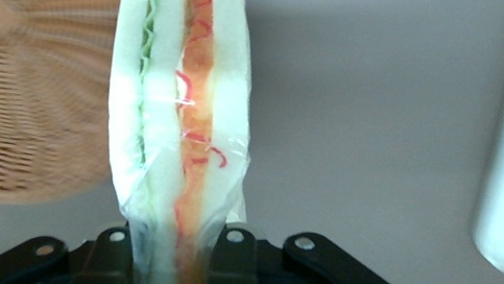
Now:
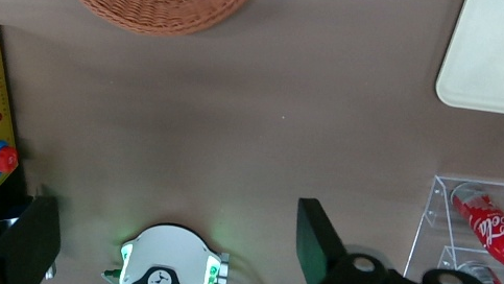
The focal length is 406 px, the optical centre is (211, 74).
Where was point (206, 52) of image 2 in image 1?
[105, 207]
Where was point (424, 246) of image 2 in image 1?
out of view
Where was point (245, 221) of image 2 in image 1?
out of view
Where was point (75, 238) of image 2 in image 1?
out of view
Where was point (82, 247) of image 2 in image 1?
out of view
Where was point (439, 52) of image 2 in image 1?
[473, 189]
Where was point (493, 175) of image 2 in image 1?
out of view
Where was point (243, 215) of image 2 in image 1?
out of view
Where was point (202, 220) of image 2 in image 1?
out of view
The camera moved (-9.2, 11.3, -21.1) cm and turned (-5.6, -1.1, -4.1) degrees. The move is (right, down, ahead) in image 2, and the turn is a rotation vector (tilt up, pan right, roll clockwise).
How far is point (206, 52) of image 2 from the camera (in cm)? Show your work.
Same point in image 1: (105, 207)
Lens distortion: small
Corrected for the turn = (105, 207) rotated by (5.6, 1.1, 4.1) degrees = (108, 156)
Parallax in y = 156 − 52 = 104 px
Pixels from centre = 156 − 74 = 82 px
Depth = (focal length × move down − pixels from centre × move ahead) ÷ parallax = (406 × 11.3 − 82 × (-21.1)) ÷ 104 = (4587.8 − (-1730.2)) ÷ 104 = 6318 ÷ 104 = 60.8 cm
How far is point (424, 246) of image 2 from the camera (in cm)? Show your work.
Same point in image 1: out of view, so can't triangulate
Depth by eye ≈ 69.7 cm
